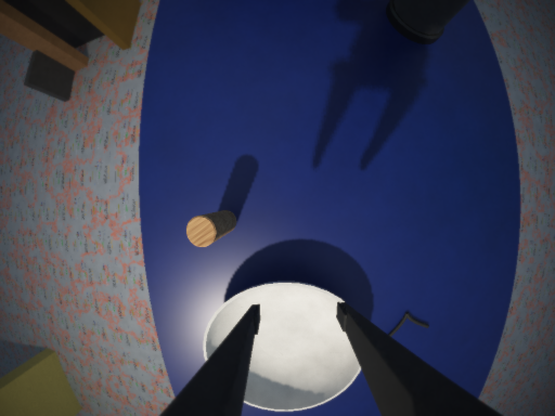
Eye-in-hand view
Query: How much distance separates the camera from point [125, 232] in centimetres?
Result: approximately 113.7 centimetres
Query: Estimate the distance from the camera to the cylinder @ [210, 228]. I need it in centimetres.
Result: approximately 19.2 centimetres
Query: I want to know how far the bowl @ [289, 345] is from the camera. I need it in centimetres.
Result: approximately 28.0 centimetres
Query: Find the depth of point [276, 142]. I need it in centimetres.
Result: approximately 27.5 centimetres
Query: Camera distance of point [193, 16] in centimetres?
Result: approximately 27.1 centimetres
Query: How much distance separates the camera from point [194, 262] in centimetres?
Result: approximately 28.3 centimetres
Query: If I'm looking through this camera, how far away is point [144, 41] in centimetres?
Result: approximately 109.2 centimetres
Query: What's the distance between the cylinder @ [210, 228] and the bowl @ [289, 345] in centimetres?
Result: approximately 19.0 centimetres
